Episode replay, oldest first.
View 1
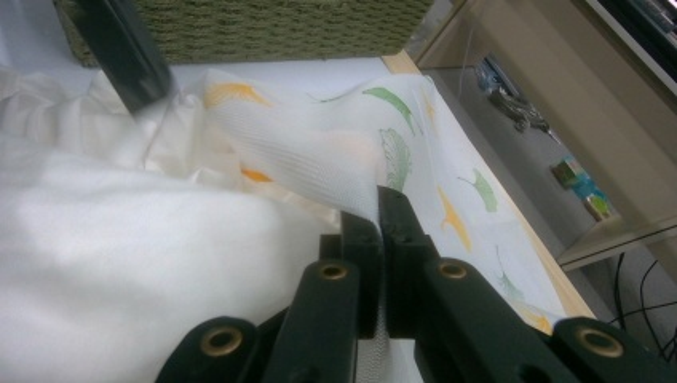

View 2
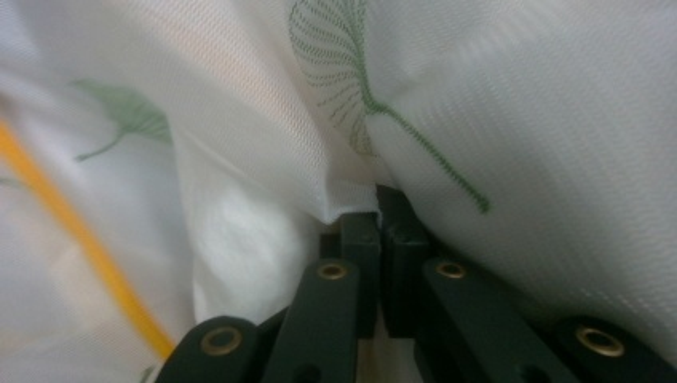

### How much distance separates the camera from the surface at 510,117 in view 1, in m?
2.31 m

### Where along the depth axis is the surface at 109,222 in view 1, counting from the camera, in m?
0.15 m

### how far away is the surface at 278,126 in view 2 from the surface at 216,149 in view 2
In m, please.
0.02 m

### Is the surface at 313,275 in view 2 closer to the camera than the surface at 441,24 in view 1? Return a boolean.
True

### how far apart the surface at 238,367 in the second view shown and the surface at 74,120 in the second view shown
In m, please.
0.11 m

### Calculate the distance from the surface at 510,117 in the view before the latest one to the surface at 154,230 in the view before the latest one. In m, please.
2.53 m

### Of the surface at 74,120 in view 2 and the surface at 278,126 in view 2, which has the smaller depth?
The surface at 278,126 in view 2

